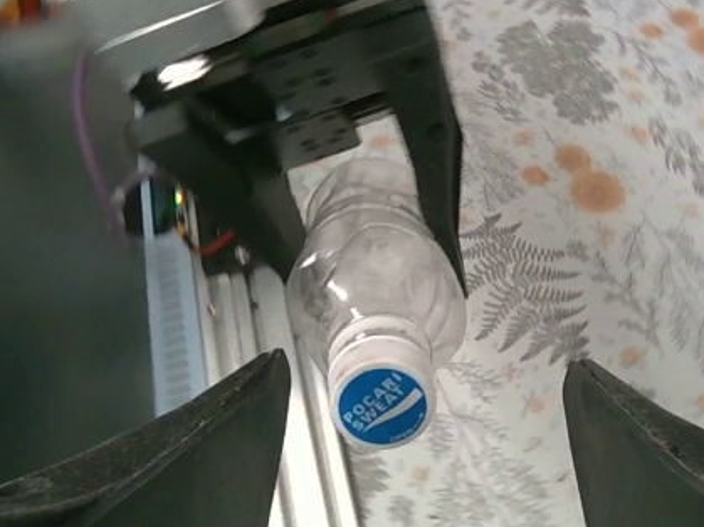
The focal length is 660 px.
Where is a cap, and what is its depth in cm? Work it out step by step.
Location: (380, 396)
Edges: (381, 323), (381, 447)
Span in pixels = 447 − 323 = 124 px
True span ≈ 3.6 cm
Distance from the camera = focal length × true span ÷ span in pixels = 660 × 3.6 ÷ 124 = 19.2 cm
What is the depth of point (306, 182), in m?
0.593
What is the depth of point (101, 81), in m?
0.684
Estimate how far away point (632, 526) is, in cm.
9.9
